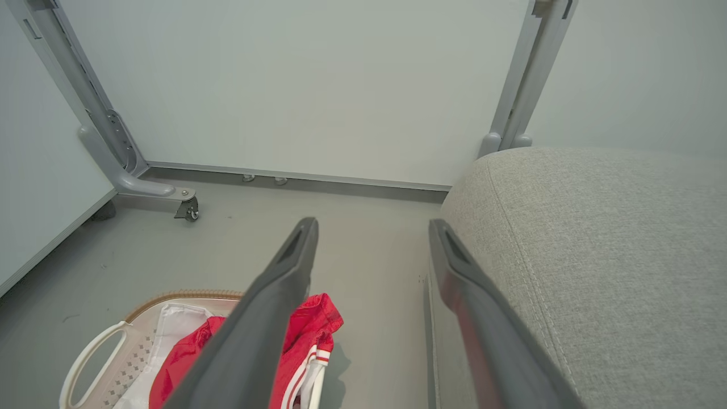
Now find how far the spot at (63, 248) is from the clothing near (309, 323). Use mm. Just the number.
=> 804
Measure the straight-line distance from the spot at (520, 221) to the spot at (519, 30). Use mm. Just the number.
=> 455
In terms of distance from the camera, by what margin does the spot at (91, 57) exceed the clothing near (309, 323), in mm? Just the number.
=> 271
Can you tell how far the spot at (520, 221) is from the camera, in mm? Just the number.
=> 282
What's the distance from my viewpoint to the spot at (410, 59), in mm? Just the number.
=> 579
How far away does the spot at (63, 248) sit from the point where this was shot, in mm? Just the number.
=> 717
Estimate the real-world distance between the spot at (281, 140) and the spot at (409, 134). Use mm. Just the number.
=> 338
